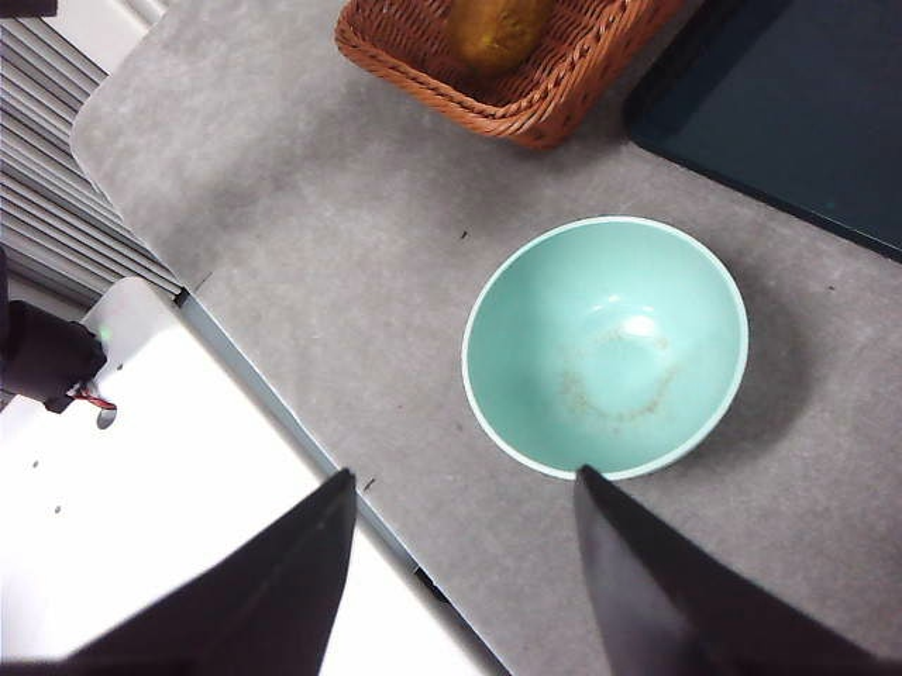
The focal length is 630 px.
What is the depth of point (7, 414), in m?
0.496
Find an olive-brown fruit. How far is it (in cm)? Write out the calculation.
Pixel: (496, 30)
Edges: (447, 39), (539, 39)
Apparent span = 539 − 447 = 92 px
Physical span ≈ 5.7 cm
Distance from the camera = focal length × physical span ÷ apparent span = 630 × 5.7 ÷ 92 = 39.0 cm
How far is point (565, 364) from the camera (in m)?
0.326
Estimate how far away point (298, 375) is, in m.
0.398
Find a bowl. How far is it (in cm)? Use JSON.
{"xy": [606, 347], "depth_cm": 32.2}
